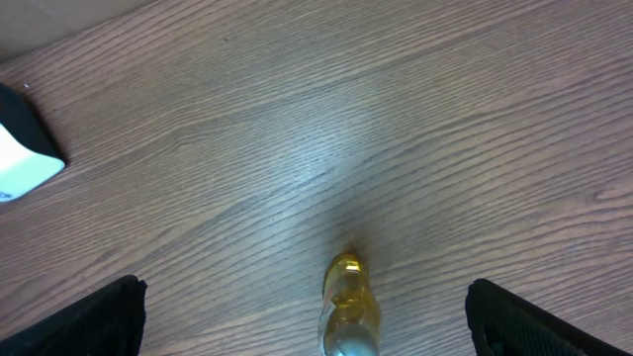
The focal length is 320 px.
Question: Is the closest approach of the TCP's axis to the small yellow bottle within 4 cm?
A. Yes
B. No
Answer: B

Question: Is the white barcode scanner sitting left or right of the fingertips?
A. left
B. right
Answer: A

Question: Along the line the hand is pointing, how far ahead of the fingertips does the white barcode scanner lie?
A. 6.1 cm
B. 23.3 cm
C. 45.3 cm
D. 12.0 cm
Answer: B

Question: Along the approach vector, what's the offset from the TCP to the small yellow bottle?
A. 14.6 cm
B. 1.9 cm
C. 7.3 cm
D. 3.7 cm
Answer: C

